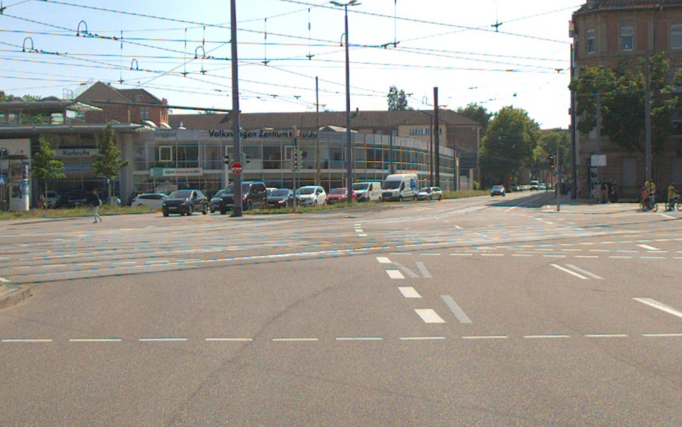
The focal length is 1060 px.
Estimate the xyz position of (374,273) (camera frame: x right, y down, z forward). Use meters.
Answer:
(0.60, 1.04, 19.29)

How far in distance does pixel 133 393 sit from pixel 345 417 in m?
1.74

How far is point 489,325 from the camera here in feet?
40.9

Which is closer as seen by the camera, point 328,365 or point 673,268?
point 328,365

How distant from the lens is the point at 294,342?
10.9m

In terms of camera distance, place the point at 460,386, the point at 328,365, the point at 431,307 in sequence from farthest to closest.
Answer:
the point at 431,307
the point at 328,365
the point at 460,386

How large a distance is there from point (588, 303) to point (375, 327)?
4.00 meters

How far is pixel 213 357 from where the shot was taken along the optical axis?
10.0 metres

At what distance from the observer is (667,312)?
13903 millimetres

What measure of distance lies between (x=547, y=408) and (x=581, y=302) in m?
7.51

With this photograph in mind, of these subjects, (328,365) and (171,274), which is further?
(171,274)

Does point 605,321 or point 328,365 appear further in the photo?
point 605,321

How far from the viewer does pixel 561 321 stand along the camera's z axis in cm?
1294

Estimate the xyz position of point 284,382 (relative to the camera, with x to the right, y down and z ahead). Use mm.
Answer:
(-465, 1313, 8619)

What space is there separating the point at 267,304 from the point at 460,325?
323 centimetres

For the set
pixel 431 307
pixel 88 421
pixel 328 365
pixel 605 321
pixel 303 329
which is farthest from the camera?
pixel 431 307

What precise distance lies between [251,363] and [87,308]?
16.6ft

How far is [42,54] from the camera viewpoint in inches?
1194

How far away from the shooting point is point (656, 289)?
16.9m

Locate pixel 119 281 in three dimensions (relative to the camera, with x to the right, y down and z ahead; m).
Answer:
(-3.67, 1.08, 17.52)

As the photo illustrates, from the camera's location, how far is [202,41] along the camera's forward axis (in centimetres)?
3749

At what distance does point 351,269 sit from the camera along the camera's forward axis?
66.1 ft

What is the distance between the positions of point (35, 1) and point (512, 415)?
18364 millimetres
